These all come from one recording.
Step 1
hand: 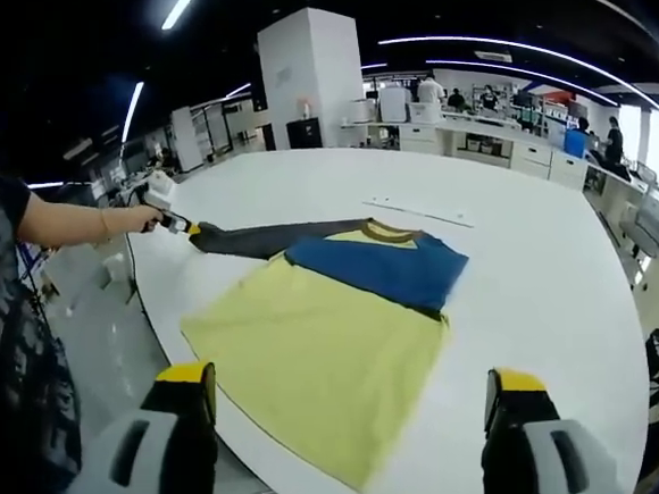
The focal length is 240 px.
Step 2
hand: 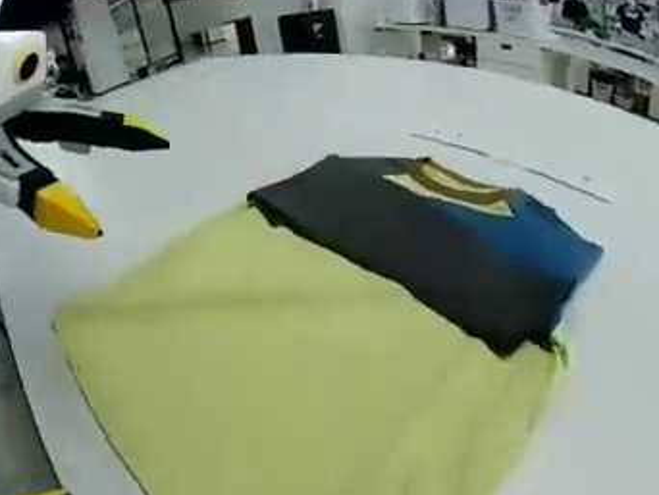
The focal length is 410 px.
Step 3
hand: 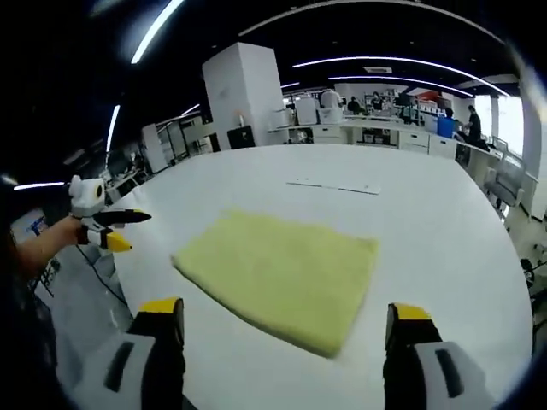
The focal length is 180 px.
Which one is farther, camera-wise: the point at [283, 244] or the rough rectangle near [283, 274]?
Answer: The point at [283, 244]
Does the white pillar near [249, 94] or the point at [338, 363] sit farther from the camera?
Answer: The white pillar near [249, 94]
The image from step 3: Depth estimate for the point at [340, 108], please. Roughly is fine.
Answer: 205 cm
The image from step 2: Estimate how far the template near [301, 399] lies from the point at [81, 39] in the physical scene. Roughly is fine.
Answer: 648 cm
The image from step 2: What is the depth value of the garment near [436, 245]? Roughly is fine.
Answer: 34 cm
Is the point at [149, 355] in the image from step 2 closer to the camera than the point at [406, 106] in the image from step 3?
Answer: Yes
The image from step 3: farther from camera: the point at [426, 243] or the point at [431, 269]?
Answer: The point at [426, 243]
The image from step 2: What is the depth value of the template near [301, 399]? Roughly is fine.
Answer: 23 cm
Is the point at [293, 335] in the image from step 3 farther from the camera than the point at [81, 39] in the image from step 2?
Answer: No
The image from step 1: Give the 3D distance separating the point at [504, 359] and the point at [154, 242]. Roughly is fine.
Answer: 97 cm
